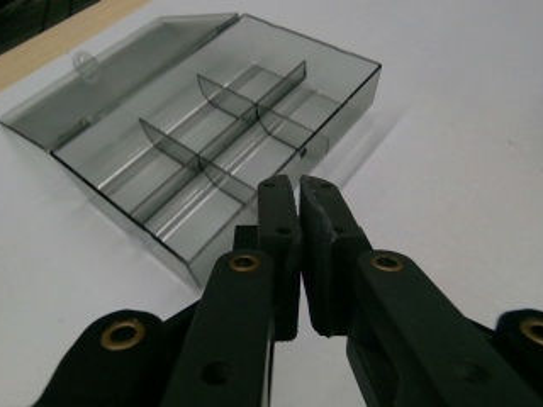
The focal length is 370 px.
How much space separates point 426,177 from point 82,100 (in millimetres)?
277

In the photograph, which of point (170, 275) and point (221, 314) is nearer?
point (221, 314)

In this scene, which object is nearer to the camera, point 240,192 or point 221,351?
point 221,351

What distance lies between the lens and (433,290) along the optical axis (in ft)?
0.216

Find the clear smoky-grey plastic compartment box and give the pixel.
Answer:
(206, 143)

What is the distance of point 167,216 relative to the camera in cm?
23.9

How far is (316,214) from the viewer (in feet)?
0.303

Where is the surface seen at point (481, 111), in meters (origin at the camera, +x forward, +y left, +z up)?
(0.279, -0.159, 0.070)

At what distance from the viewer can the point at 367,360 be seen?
0.244 feet

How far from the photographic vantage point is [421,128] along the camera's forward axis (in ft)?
0.895

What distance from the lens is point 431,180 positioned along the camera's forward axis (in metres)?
0.246

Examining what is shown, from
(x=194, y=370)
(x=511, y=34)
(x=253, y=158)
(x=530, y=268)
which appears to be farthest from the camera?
(x=511, y=34)

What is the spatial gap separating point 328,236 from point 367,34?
31.5 centimetres

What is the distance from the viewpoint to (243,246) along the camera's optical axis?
90 millimetres

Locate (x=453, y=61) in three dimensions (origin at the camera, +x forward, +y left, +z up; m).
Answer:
(0.313, -0.155, 0.121)

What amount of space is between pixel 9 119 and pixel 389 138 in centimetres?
30.3

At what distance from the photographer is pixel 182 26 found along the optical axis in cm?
35.9

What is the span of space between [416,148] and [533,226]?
0.284 feet
